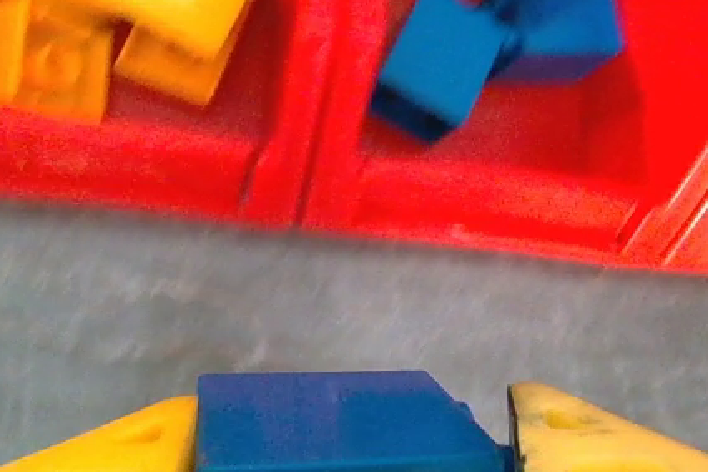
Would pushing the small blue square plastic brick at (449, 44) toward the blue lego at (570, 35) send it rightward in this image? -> Yes.
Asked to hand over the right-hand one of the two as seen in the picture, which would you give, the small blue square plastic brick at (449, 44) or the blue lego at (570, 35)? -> The blue lego.
